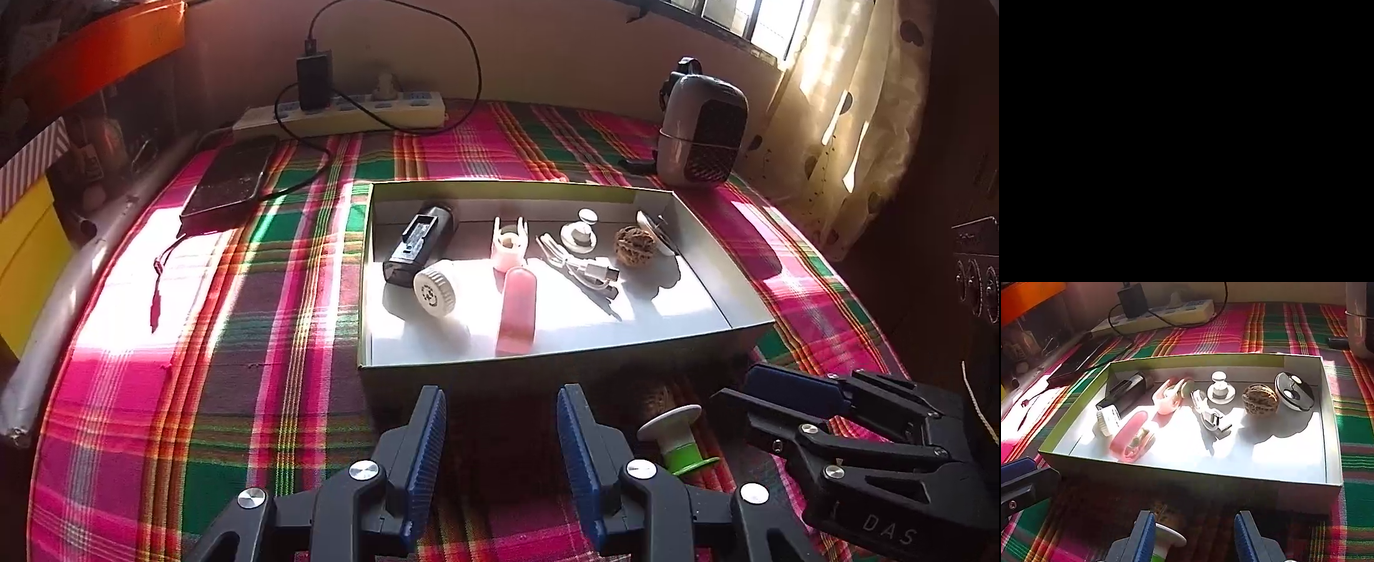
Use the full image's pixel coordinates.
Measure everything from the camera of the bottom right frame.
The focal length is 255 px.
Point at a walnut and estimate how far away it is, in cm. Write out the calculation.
Location: (1261, 399)
Endpoints: (1242, 399), (1278, 399)
Size in the image = 1278 - 1242 = 36 px
Actual size ≈ 3.1 cm
Distance = focal length · actual size / size in the image = 255 · 3.1 / 36 = 22.0 cm
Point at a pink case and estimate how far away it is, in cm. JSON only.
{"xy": [1132, 436], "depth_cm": 20.7}
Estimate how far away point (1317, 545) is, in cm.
13.9
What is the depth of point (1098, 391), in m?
0.277
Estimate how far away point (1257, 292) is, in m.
0.446
